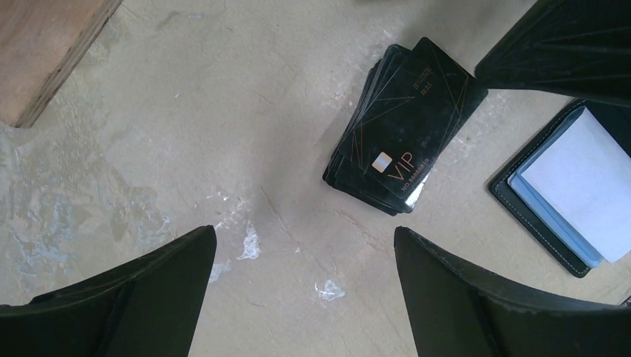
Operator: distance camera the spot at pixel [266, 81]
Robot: About 21.5 centimeters from the camera.
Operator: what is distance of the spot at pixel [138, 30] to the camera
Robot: The camera is 20.8 centimeters from the spot at pixel [138, 30].
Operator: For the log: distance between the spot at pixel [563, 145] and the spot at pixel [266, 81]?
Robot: Best guess: 20.6 centimeters.
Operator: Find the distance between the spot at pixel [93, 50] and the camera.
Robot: Close to 20.9 centimeters.
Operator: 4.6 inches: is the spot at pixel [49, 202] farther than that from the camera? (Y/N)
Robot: Y.
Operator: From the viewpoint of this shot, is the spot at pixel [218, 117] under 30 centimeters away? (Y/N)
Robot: Y.
